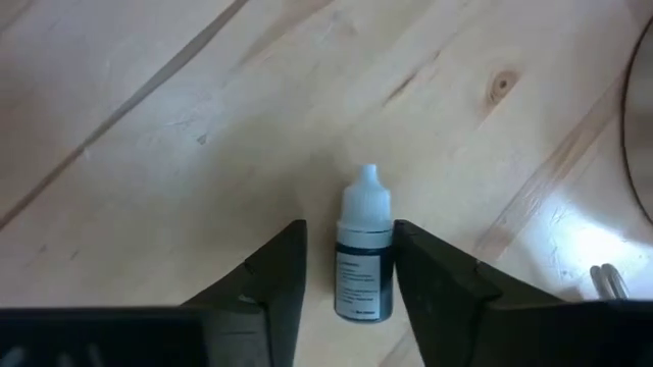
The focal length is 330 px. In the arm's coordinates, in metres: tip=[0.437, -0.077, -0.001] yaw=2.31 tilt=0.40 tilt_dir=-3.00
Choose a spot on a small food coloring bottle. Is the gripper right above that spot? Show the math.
Small food coloring bottle: at (364, 258)
Spot straight below the gripper: (357, 238)
Offset right in the image ≈ -0.001 m
Offset up in the image ≈ -0.004 m
Image right, in the arm's axes = (cos(yaw), sin(yaw)) = (cos(2.31), sin(2.31)) = (-0.674, 0.739)
Image up, in the arm's axes = (-sin(yaw), cos(yaw)) = (-0.739, -0.674)
Move = offset right × image right + offset up × image up = -0.001 × (-0.674, 0.739) + (-0.004) × (-0.739, -0.674) = (0.004, 0.002) m
Target = tip + move = (0.437, -0.077) + (0.004, 0.002) = (0.441, -0.075) m
Length of the move = √(0.004² + 0.002²) = 0.004 m
Lined up (within 0.02 m)? 0.004 < 0.02, so yes
